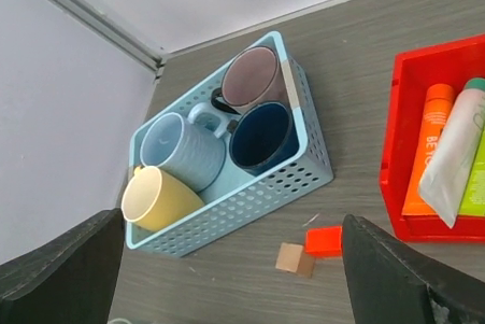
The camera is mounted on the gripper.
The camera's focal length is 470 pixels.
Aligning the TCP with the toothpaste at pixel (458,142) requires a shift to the right.
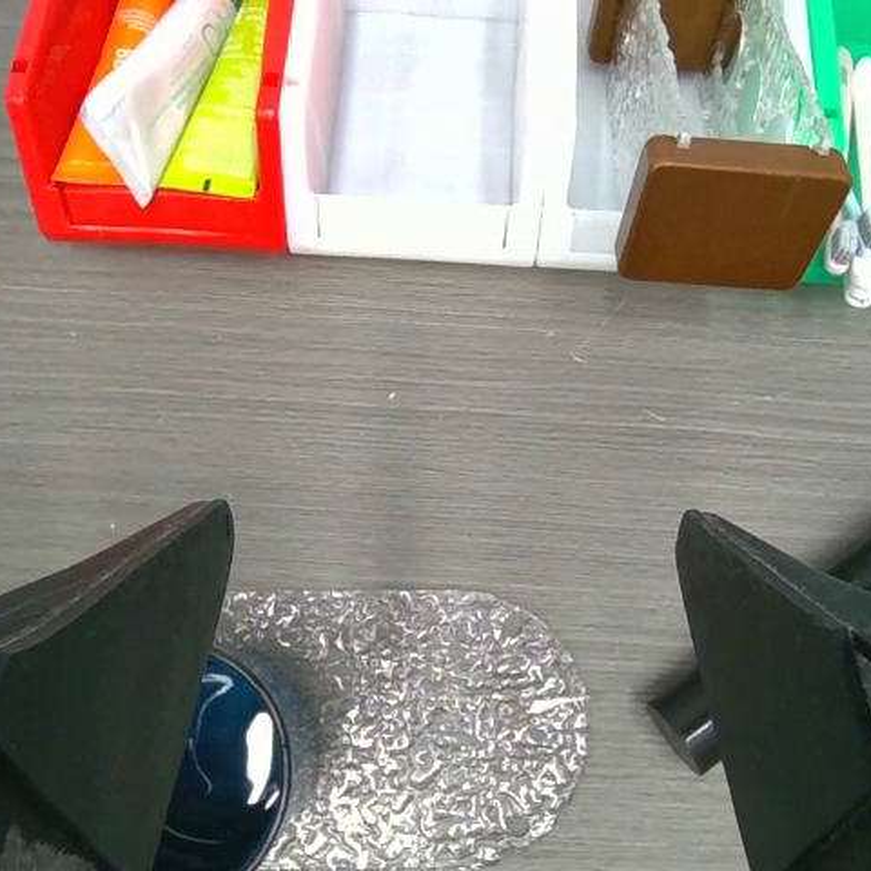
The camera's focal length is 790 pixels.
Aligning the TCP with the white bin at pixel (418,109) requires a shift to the left.
